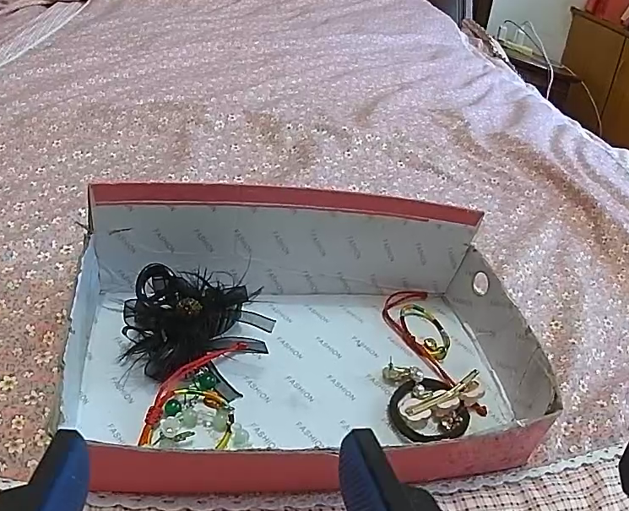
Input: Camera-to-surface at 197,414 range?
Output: ~27.0 cm
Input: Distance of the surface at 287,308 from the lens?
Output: ~36.7 cm
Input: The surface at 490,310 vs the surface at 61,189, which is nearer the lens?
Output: the surface at 490,310
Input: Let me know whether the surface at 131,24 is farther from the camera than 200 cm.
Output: no
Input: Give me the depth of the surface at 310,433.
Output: ~28.0 cm
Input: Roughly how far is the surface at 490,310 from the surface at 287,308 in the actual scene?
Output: ~14.9 cm
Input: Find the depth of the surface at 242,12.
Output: ~128.7 cm
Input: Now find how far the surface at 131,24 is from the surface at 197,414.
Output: ~110.2 cm
